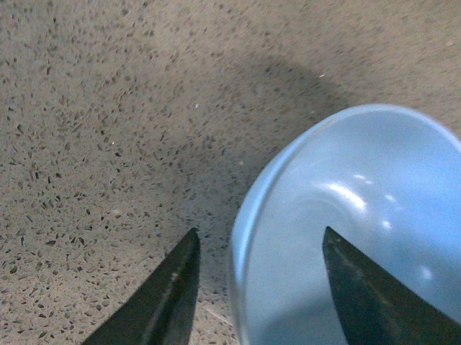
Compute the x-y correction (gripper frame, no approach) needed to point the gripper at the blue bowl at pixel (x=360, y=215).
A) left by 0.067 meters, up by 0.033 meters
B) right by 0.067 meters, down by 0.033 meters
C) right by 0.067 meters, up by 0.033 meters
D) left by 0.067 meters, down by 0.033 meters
B)
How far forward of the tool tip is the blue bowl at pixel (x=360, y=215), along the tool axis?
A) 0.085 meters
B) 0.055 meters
B)
